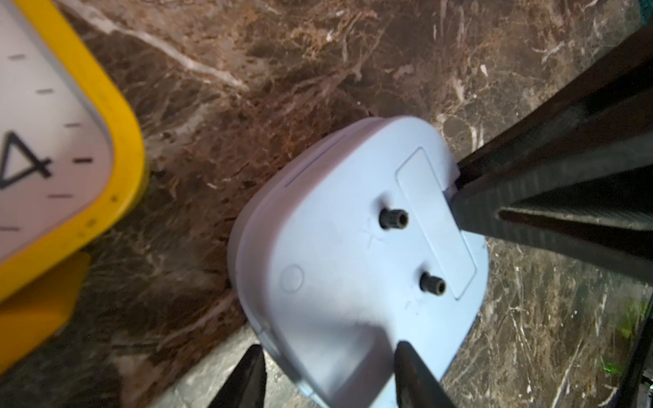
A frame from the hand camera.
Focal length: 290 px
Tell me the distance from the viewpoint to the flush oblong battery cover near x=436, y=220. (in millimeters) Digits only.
108
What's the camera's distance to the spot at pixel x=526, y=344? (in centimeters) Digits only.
22.8
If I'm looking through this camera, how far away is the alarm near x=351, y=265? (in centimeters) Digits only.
8.8
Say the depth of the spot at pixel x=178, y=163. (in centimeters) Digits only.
9.8
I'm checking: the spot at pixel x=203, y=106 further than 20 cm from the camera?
no
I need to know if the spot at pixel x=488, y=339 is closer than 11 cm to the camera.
no
